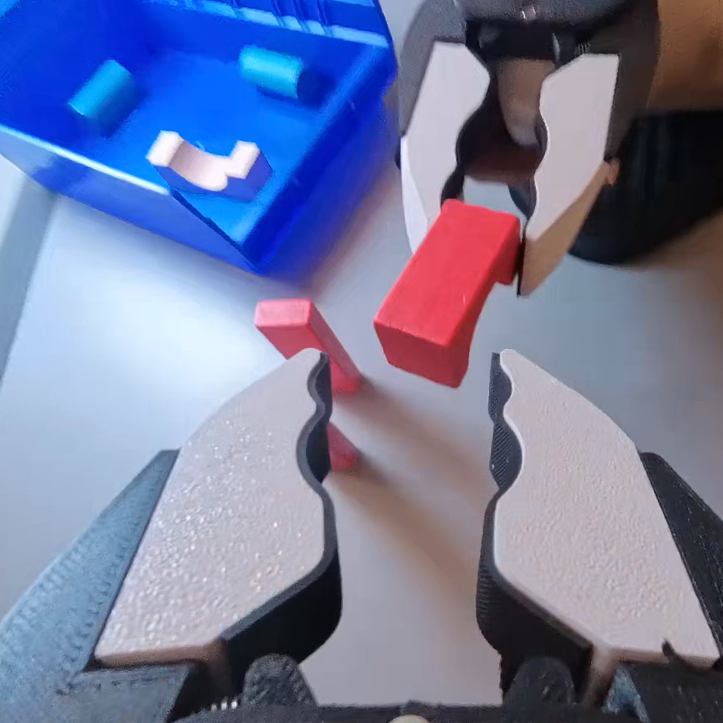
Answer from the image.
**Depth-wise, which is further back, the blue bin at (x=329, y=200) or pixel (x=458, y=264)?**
The blue bin at (x=329, y=200).

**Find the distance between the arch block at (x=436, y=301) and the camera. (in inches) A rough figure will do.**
7 inches.

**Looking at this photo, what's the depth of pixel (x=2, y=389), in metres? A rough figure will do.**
0.43 metres.

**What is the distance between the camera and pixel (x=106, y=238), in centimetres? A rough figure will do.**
47 centimetres.

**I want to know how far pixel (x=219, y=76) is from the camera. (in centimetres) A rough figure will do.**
52 centimetres.

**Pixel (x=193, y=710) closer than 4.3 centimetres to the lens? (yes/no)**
No.

